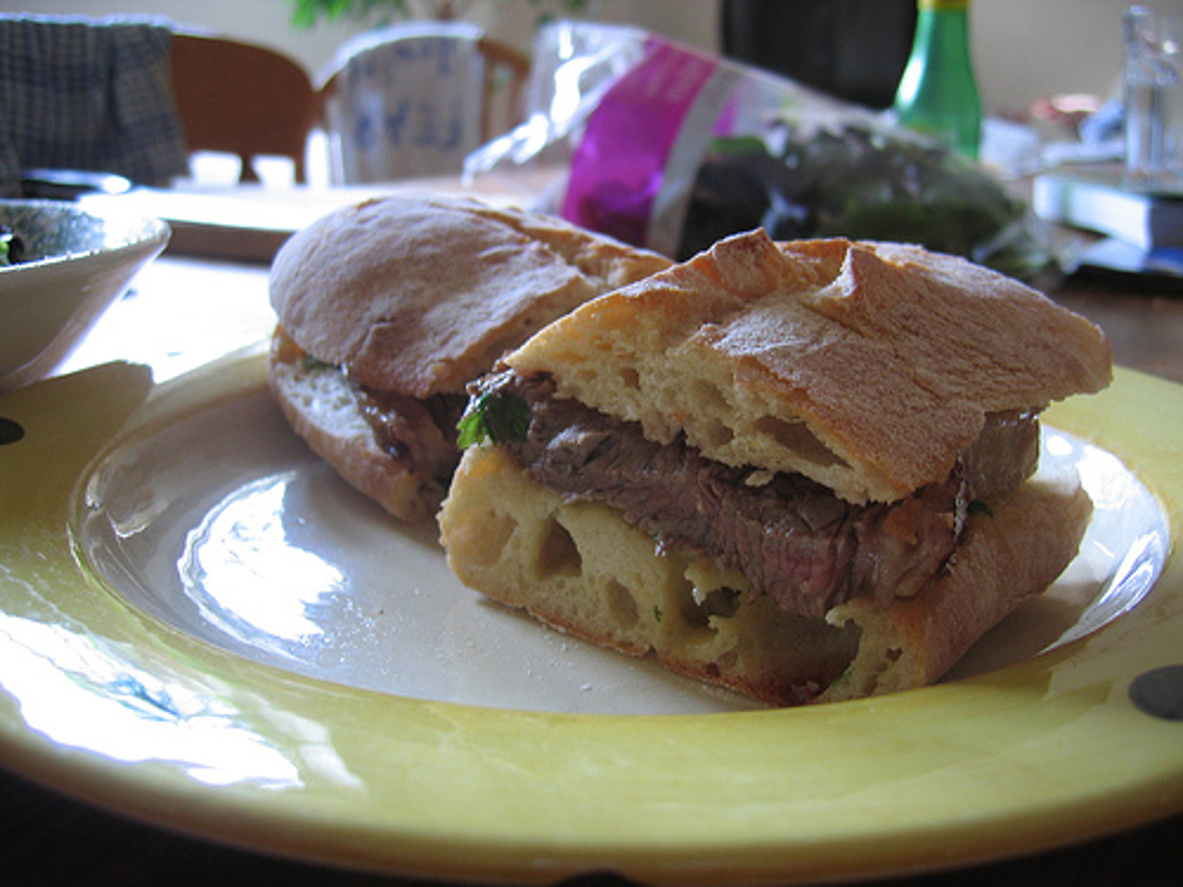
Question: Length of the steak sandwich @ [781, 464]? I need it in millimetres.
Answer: The maximum extent of the steak sandwich @ [781, 464] is roughly 120 millimetres.

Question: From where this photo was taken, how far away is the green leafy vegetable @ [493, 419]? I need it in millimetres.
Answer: The camera is separated from the green leafy vegetable @ [493, 419] by 316 millimetres.

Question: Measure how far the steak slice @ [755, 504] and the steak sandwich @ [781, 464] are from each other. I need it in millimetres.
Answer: The vector from the steak slice @ [755, 504] to the steak sandwich @ [781, 464] has a length of 10 millimetres.

